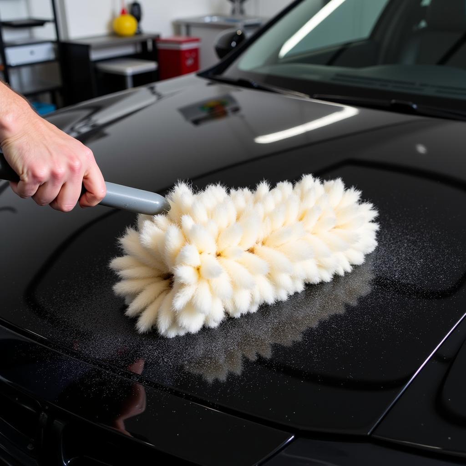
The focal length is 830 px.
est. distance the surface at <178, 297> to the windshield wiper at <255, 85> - 1.31 m.
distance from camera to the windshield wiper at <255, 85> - 3.60 m.
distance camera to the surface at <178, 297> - 2.63 m.
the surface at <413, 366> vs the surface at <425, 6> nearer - The surface at <413, 366>.
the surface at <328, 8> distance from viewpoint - 3.81 m.
